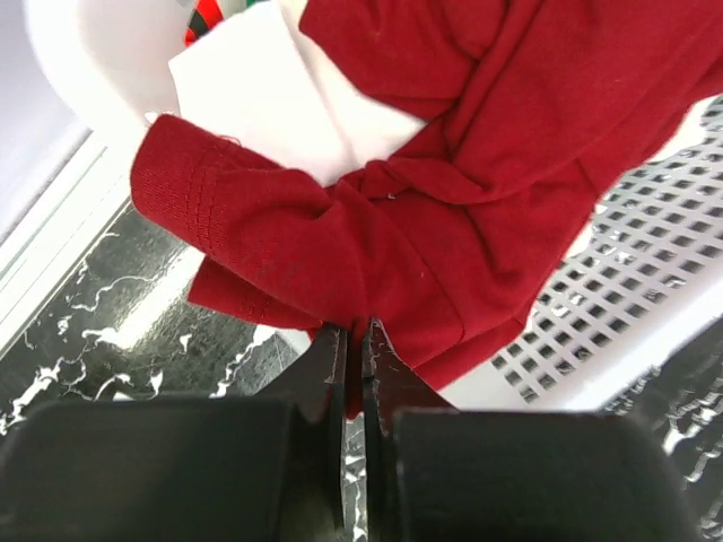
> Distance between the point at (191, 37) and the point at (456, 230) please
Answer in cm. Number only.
13.6
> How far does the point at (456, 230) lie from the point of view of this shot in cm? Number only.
19.0
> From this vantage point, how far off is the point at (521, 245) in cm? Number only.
19.2
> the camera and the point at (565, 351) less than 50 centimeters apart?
Yep
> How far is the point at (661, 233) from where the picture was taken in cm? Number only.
21.6
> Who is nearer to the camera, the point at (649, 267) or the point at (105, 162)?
point at (649, 267)
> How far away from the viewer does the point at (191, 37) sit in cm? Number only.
17.9
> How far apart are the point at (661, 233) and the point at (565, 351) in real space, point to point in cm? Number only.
7.7
